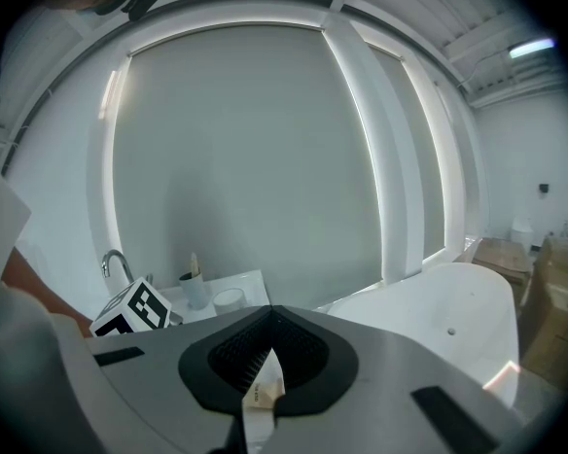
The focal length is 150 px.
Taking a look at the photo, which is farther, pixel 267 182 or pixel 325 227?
pixel 325 227

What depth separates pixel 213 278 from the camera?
638 mm

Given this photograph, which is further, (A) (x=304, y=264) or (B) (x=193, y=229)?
(A) (x=304, y=264)

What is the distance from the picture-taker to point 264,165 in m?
0.655

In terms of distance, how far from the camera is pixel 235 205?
0.640m

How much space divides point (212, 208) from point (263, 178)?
0.268 m

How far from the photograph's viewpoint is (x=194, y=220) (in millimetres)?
601

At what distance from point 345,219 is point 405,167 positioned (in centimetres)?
43.8

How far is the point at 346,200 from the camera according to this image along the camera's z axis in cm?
76.9

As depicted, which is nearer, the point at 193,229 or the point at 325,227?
the point at 193,229

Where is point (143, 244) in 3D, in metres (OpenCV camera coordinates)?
(-0.686, 0.081, 0.546)

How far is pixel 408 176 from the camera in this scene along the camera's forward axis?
2.128 ft

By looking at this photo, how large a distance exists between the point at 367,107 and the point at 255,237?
992 mm

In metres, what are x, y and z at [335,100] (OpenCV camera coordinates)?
(0.313, -0.762, 0.714)

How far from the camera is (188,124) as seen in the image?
553 mm

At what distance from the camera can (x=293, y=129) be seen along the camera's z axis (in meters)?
0.673

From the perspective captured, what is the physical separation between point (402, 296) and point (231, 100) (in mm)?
1339

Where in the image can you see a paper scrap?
(262, 394)
